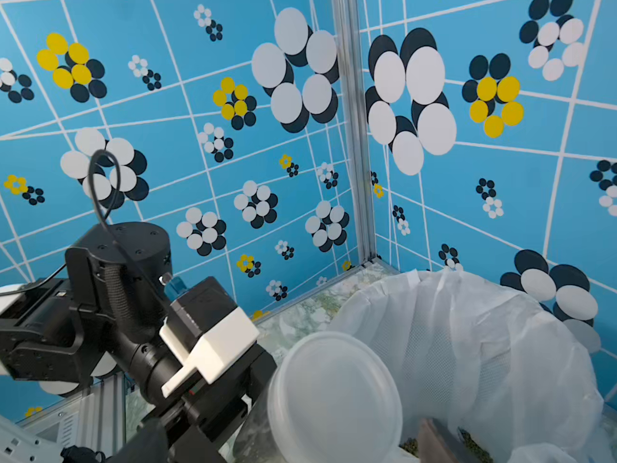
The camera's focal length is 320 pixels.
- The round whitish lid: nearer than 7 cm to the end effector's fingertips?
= Yes.
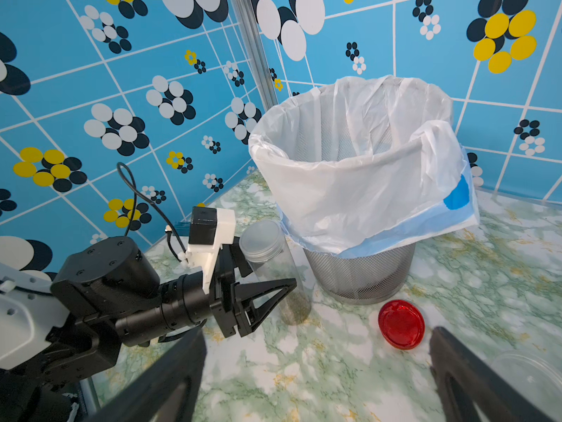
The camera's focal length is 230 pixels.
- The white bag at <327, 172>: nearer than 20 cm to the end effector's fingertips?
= Yes.
